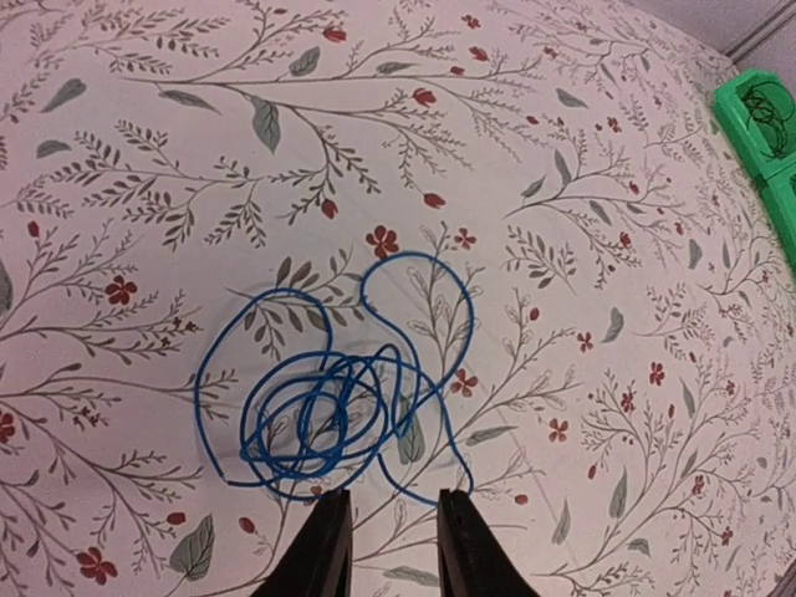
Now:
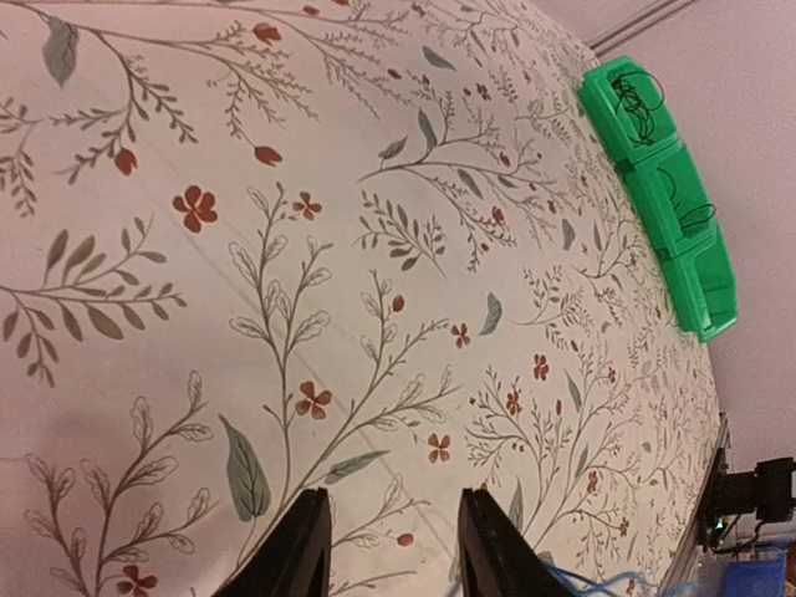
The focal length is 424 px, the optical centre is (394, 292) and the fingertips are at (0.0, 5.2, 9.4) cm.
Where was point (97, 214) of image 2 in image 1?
[311, 246]
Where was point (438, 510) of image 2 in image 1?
[551, 480]
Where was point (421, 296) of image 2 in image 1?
[553, 309]
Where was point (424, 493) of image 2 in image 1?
[542, 464]
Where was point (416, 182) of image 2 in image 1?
[552, 215]
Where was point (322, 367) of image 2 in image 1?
[472, 359]
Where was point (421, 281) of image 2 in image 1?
[553, 297]
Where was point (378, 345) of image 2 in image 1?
[516, 345]
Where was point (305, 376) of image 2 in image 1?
[459, 364]
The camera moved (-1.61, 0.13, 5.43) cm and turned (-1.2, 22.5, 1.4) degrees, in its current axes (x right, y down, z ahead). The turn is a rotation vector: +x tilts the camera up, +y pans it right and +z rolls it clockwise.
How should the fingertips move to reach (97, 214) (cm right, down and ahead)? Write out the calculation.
Match in image 1: (311, 246)
Lens distortion: too large to triangulate
Depth by eye: about 11.2 cm
Right of the camera: about -9.5 cm
Down from the camera: about -2.5 cm
From the fingertips = (right, down, depth) - fingertips = (-9.5, -2.5, 11.2) - (0.0, 5.2, 9.4) = (-9.5, -7.7, 1.8) cm
Would closing now pinch that exact spot? no
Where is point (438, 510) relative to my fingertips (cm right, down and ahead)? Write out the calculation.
Match in image 1: (551, 480)
Lens distortion: too large to triangulate
Depth by eye: about 16.4 cm
Right of the camera: about 1.9 cm
Down from the camera: about 9.3 cm
From the fingertips = (right, down, depth) - fingertips = (1.9, 9.3, 16.4) - (0.0, 5.2, 9.4) = (1.9, 4.1, 7.0) cm
Would closing now pinch that exact spot? no
